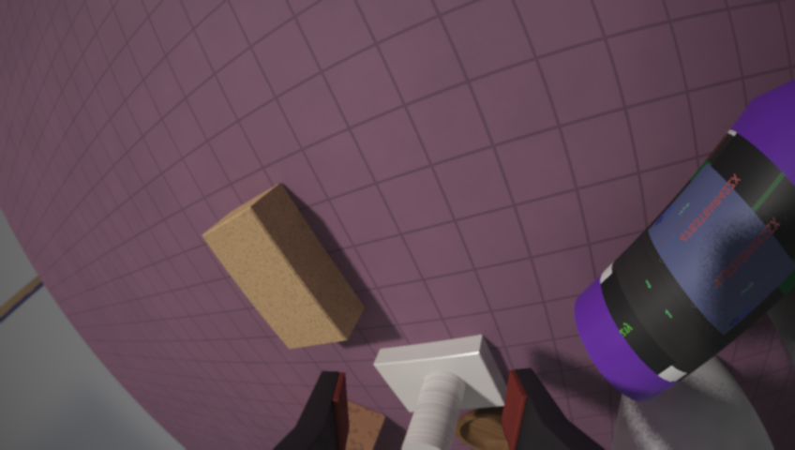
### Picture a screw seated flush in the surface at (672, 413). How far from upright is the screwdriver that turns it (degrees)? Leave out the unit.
80

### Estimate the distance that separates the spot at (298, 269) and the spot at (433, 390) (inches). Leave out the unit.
3.6

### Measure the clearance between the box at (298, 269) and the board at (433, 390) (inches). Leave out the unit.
1.3

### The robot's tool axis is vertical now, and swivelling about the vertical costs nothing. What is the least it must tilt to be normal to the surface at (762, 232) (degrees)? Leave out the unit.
32

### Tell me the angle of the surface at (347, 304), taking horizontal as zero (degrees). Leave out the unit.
90

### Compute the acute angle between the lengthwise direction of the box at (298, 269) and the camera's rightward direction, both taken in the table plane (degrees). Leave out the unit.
60

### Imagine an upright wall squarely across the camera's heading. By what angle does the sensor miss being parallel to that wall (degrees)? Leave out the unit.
55

